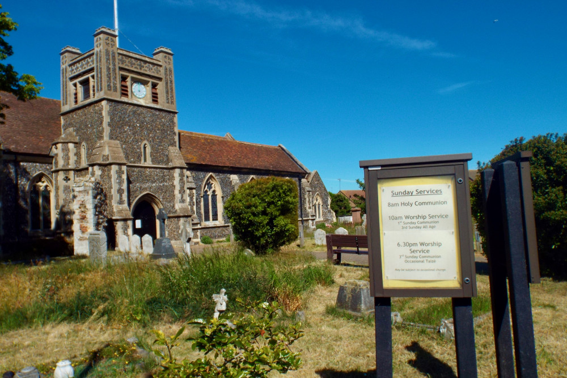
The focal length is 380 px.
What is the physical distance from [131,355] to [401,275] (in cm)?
347

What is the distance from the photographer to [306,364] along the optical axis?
4.40 m

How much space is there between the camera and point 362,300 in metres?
6.13

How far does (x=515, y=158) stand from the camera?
2904 mm

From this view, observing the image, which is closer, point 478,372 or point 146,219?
point 478,372

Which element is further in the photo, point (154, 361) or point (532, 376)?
point (154, 361)

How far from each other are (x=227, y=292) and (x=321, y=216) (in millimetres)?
27648

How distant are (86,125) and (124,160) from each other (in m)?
2.99

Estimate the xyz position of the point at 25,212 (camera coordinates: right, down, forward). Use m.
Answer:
(-12.41, 1.14, 18.39)

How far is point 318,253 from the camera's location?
14766mm

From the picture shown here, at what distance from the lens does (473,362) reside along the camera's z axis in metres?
3.00

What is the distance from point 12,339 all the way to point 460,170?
6.24 m

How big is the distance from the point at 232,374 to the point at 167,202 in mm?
18505

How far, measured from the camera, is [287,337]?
331 cm

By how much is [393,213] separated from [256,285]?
13.3ft

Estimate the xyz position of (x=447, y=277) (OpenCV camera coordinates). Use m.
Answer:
(1.28, 0.69, 2.99)

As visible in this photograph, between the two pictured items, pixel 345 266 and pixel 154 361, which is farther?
pixel 345 266

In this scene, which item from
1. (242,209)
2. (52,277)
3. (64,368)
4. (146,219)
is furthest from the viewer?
(146,219)

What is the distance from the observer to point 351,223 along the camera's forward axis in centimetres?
2933

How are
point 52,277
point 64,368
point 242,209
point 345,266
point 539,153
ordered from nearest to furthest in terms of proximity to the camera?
point 64,368, point 52,277, point 539,153, point 345,266, point 242,209

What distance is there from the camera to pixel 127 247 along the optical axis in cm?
1608

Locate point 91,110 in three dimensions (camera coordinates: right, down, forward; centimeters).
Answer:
(-932, -379, 1853)

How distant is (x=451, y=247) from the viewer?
3.00 m
